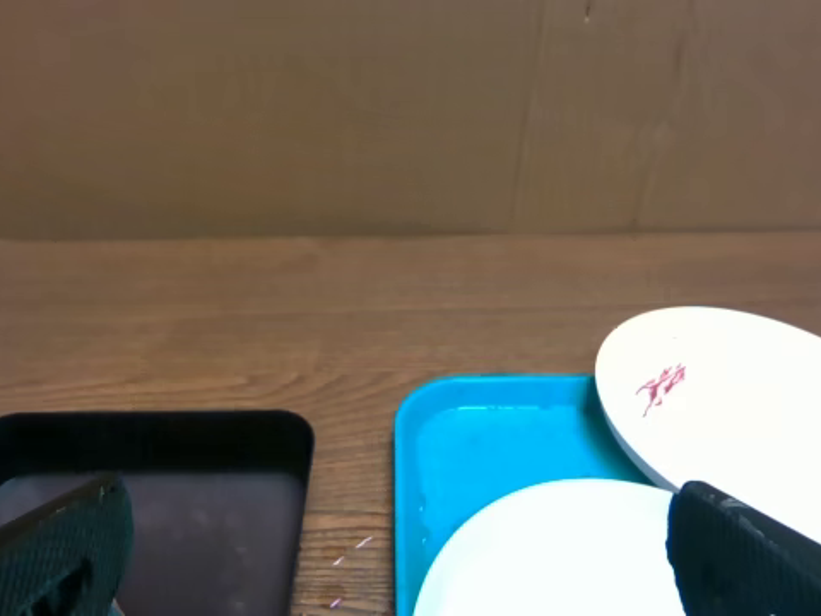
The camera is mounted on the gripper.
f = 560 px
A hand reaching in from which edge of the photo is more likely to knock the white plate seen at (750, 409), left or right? right
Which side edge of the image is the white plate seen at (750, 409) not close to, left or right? left
